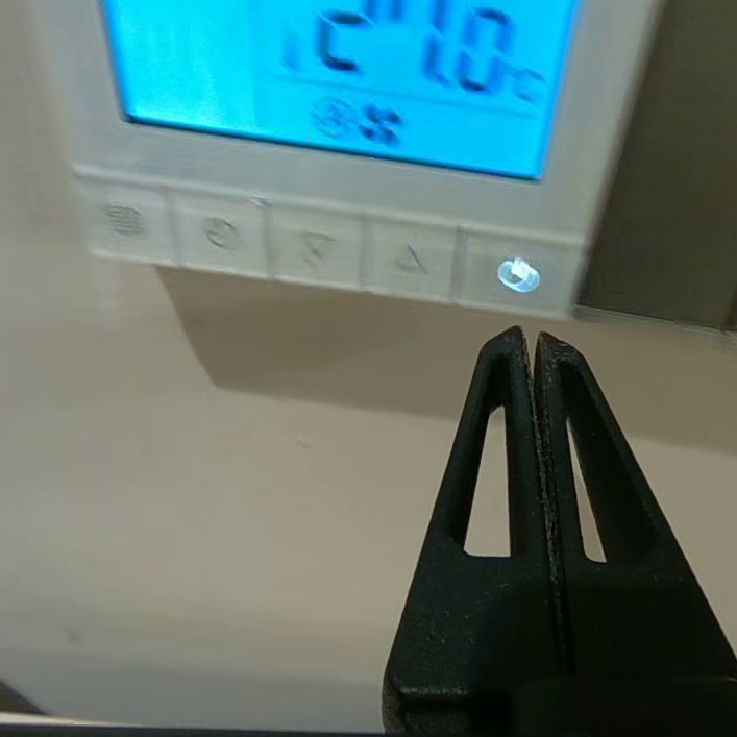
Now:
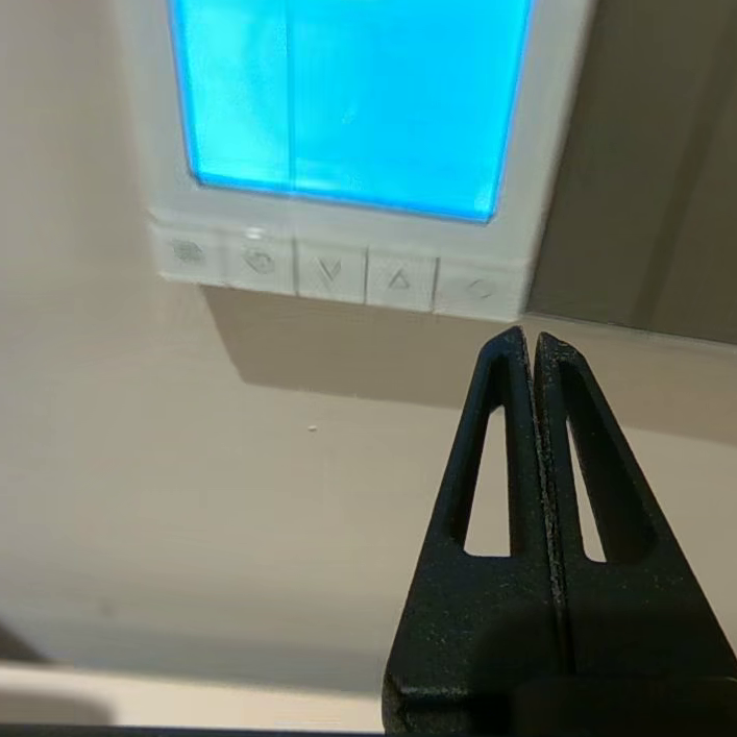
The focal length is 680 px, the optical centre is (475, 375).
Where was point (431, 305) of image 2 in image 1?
[450, 295]
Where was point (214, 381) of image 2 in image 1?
[180, 384]
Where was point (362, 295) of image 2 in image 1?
[359, 280]
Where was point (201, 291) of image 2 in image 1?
[157, 273]
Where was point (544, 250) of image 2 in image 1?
[606, 223]
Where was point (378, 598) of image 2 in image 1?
[383, 633]
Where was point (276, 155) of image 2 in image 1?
[239, 84]
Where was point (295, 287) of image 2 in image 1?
[270, 267]
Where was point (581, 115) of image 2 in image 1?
[670, 28]
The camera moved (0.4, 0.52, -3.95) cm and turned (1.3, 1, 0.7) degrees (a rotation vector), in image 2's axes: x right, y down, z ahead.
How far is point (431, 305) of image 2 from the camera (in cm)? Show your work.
Match in image 1: (450, 295)
Lens distortion: small
Corrected for the turn = (450, 295) rotated by (-1.3, -1, -0.7) degrees = (437, 311)
Parallax in x = 437 - 431 = 6 px, too small to triangulate
Estimated depth ≈ 15.9 cm
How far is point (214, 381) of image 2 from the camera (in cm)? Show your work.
Match in image 1: (180, 384)
Lens distortion: small
Corrected for the turn = (180, 384) rotated by (-1.3, -1, -0.7) degrees = (166, 403)
Parallax in x = 166 - 214 = -48 px
Pixels from centre = 166 - 475 = -309 px
Depth = (focal length * move right - pixels from centre * move ahead) / parallax = (680 * 0.4 - (-309) * (-3.95)) / (-48) = (272 - 1220.55) / (-48) = -948.55 / (-48) = 19.8 cm
